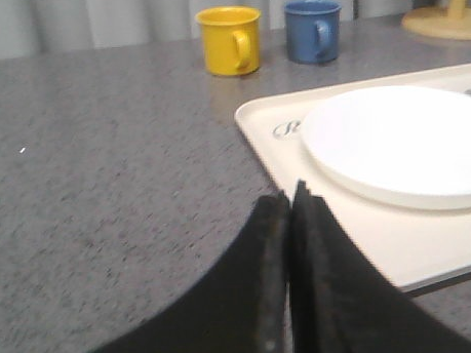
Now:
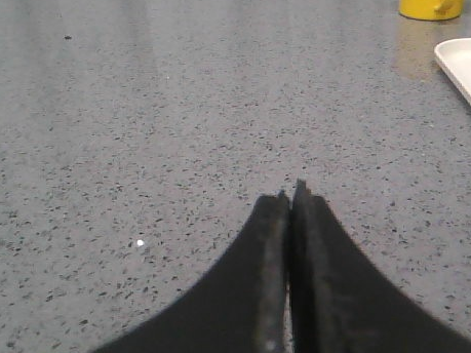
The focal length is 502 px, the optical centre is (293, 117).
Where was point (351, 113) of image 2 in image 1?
[166, 191]
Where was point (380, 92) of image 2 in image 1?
[191, 164]
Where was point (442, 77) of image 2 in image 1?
[243, 140]
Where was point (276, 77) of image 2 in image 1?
[92, 161]
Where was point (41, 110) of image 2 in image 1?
out of view
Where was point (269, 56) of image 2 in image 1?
[83, 137]
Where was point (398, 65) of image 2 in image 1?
[207, 130]
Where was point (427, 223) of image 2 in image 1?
hidden
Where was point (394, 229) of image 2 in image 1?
hidden
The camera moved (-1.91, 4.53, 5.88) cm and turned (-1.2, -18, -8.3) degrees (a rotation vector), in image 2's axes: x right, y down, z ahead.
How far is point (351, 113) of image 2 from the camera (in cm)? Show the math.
In image 1: (166, 191)
Lens distortion: small
Without the rotation = (166, 191) rotated by (1.2, 18, 8.3) degrees = (318, 171)
Disparity in y = 171 - 113 = 58 px
Pixels from centre = 171 - 117 = 54 px
Depth = (focal length × move down - pixels from centre × move ahead) / disparity = (502 × 4.53 - 54 × 5.88) / 58 = (2274.06 - 317.52) / 58 = 1956.54 / 58 = 33.7 cm
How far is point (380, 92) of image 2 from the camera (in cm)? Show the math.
In image 1: (191, 164)
Lens distortion: small
Without the rotation = (191, 164) rotated by (1.2, 18, 8.3) degrees = (345, 149)
Disparity in y = 149 - 92 = 57 px
Pixels from centre = 149 - 117 = 32 px
Depth = (focal length × move down - pixels from centre × move ahead) / disparity = (502 × 4.53 - 32 × 5.88) / 57 = (2274.06 - 188.16) / 57 = 2085.9 / 57 = 36.6 cm
